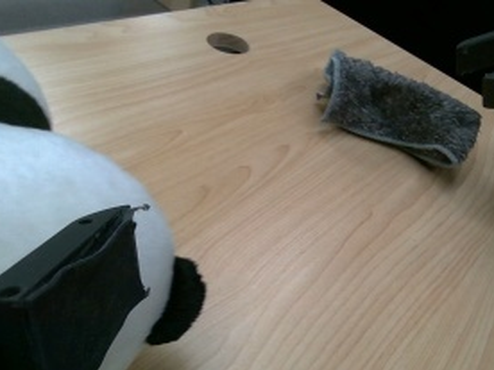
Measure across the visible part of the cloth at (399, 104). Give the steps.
Real size ≈ 6.1 cm
Edge pixels: (384, 143), (410, 80)
Size in the image = sqrt((410 - 384)^2 + (143 - 80)^2) = 68 px
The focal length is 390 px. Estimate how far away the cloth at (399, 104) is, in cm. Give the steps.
Distance from the camera = focal length * real size / size in the image = 390 * 6.1 / 68 = 35.0 cm
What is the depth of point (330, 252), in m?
0.27
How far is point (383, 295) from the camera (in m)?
0.26
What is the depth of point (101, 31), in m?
0.39
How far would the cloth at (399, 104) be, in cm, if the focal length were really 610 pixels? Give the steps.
Distance from the camera = focal length * real size / size in the image = 610 * 6.1 / 68 = 54.7 cm
